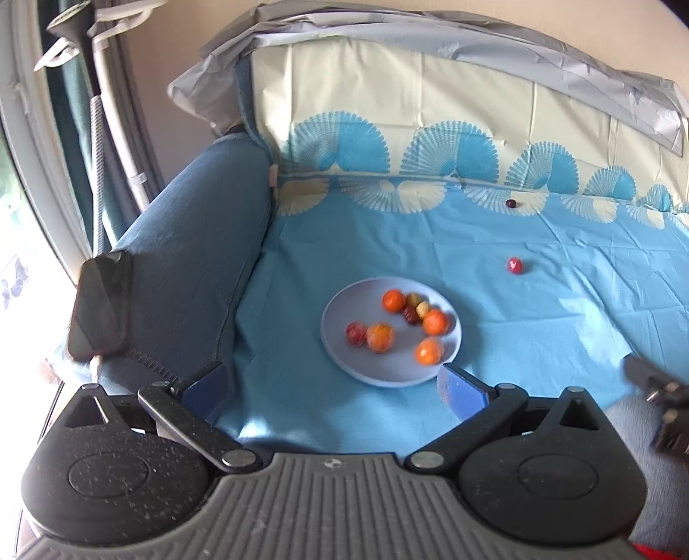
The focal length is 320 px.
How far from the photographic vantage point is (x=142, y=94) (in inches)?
30.16

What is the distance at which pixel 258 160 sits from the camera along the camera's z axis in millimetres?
677

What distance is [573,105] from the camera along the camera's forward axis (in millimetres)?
591

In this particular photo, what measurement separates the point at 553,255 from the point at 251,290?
0.60m

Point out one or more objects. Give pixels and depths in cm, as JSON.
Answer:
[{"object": "dark fruit", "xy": [510, 203], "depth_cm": 69.6}, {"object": "patterned backrest", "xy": [431, 121], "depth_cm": 67.3}, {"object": "red fruit", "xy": [514, 266], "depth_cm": 52.3}, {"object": "black phone", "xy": [99, 310], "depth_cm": 27.5}, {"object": "pale blue plate", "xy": [344, 314], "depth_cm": 46.6}, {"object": "dark blue sofa armrest", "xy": [189, 257], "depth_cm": 39.2}]

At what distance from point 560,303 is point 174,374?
59.3 centimetres

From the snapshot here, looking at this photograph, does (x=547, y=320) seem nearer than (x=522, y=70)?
Yes

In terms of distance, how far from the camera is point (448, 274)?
0.54 m

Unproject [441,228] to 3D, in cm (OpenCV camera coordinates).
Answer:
(22.4, -12.4, 64.4)

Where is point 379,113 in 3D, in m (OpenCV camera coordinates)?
(0.103, -0.410, 0.671)

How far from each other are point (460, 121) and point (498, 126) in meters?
0.11

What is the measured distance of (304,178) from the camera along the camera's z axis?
0.76 metres

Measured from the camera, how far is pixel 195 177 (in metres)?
0.53

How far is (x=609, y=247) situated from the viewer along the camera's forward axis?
0.56 metres

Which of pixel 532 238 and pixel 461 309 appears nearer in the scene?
pixel 461 309

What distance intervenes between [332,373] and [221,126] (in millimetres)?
684

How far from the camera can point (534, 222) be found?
64.4 centimetres

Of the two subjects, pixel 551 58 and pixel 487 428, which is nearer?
pixel 487 428
